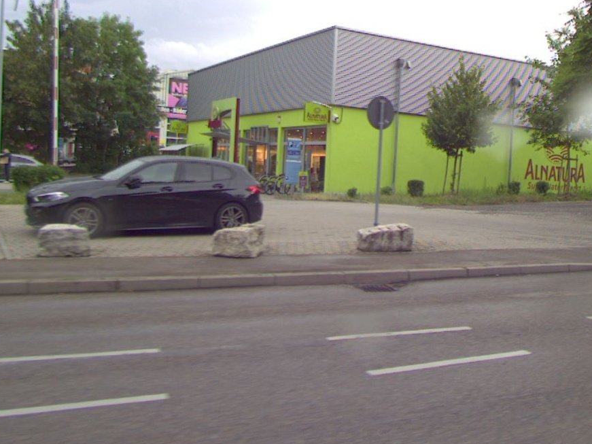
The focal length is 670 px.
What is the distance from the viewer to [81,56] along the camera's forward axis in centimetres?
4983

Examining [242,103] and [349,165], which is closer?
[349,165]

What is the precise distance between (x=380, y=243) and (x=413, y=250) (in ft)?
2.46

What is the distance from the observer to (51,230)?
10.5 m

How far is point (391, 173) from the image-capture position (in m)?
32.3

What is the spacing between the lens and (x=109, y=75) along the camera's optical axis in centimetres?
5196

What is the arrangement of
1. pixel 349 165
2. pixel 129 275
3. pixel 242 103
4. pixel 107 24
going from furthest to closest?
1. pixel 107 24
2. pixel 242 103
3. pixel 349 165
4. pixel 129 275

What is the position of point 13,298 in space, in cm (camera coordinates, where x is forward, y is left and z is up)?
(812, 317, -82)

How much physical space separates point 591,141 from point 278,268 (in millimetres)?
34535

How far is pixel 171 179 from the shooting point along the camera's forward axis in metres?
12.7

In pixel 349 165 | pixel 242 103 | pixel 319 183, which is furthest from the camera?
pixel 242 103

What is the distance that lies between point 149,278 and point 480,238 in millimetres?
6994

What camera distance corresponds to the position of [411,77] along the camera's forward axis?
32.1 m

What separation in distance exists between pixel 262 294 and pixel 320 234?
432 cm

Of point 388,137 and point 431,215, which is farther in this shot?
point 388,137

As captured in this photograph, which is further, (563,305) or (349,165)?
(349,165)

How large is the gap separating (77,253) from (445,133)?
62.6 ft

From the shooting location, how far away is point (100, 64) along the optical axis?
54620 mm

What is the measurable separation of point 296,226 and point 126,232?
349 centimetres

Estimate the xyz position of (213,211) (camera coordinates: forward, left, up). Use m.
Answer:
(13.07, 1.55, 0.19)

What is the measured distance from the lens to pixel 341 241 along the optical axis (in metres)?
12.2

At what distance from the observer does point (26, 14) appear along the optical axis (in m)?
49.5

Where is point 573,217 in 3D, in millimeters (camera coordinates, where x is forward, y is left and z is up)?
(18000, -7753, 106)
